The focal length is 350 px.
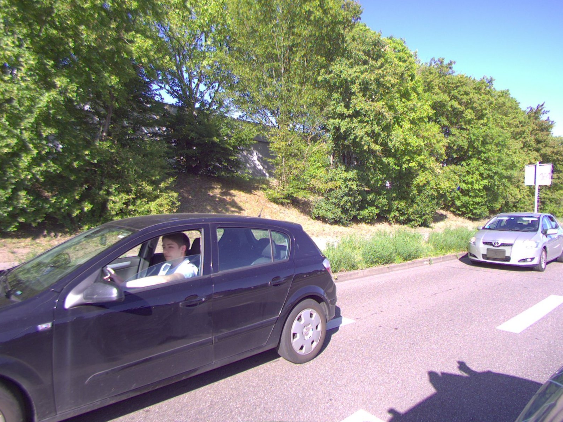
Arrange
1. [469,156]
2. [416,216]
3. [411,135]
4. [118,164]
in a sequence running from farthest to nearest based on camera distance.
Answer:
[469,156] → [416,216] → [411,135] → [118,164]

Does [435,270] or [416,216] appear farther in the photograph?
[416,216]

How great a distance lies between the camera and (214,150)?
14.0 meters

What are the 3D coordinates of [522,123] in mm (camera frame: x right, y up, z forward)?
(22005, 7713, 32014)

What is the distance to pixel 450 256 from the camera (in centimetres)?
1093

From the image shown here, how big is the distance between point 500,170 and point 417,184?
7.66 metres

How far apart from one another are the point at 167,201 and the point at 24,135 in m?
3.95

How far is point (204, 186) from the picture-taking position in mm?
14587

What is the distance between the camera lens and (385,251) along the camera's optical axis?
861 cm

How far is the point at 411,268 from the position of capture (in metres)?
9.14

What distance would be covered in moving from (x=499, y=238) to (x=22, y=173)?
1170 cm

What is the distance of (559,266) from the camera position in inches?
378

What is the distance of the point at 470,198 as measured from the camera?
24358mm

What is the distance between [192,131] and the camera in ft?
51.4

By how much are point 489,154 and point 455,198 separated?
364cm

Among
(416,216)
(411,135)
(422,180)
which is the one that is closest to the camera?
(411,135)

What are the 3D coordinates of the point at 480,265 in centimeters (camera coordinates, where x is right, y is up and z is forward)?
(553, -145, 978)

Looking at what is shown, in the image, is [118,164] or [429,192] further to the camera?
[429,192]

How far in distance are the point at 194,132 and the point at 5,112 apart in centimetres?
622

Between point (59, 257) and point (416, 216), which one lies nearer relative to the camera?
point (59, 257)

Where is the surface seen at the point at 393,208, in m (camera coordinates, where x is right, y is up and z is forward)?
(5.78, 0.12, 18.09)

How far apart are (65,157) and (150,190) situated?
248cm

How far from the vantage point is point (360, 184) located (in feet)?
51.4
